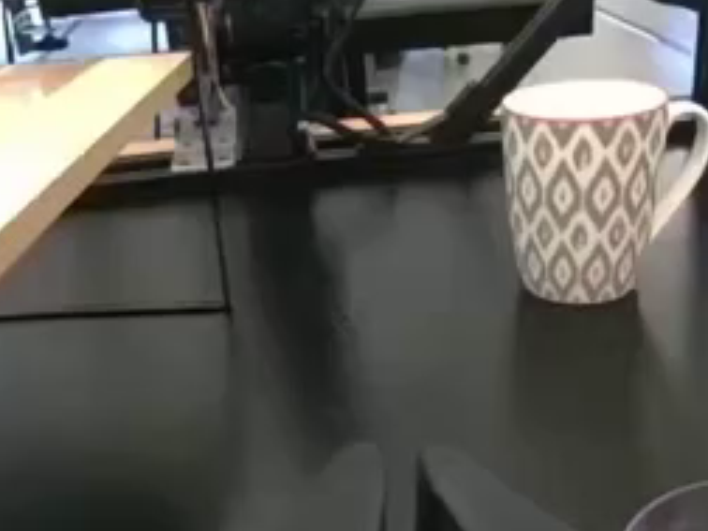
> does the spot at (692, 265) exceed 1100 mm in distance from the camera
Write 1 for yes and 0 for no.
0
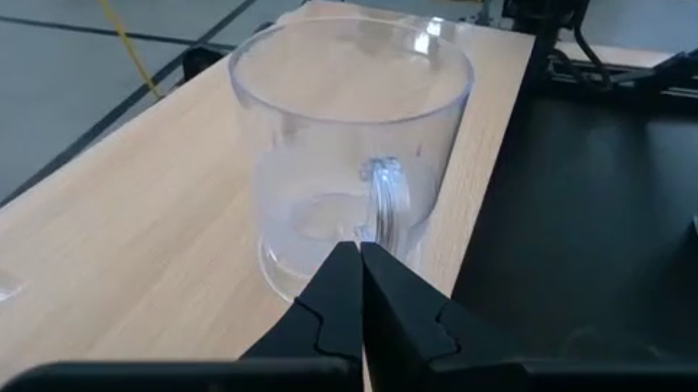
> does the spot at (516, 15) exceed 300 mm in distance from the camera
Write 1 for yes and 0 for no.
1
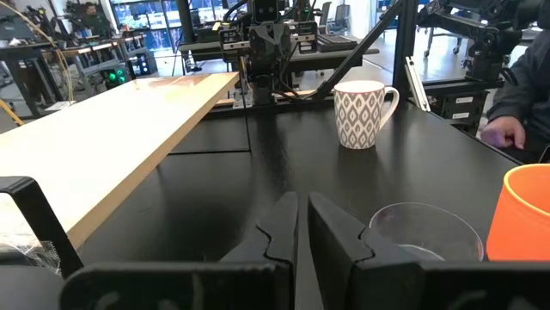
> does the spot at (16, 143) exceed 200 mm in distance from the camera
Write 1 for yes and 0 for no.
1
